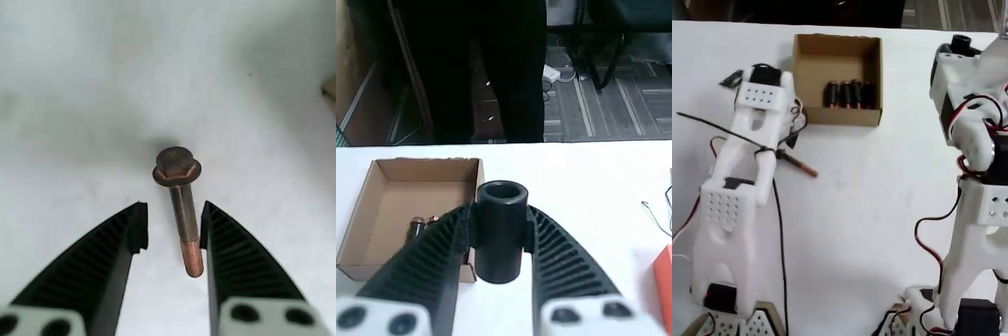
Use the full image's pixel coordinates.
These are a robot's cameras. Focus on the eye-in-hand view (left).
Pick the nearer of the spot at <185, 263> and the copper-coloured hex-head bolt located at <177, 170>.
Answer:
The copper-coloured hex-head bolt located at <177, 170>, it seems.
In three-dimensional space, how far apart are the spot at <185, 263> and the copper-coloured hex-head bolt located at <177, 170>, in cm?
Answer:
I'd say 6.3 centimetres.
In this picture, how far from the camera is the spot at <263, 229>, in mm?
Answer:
The depth is 162 millimetres.
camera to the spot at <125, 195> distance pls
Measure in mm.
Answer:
I'd estimate 158 millimetres.
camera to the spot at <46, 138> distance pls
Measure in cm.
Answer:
14.7 centimetres, roughly.
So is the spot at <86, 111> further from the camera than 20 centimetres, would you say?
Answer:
No
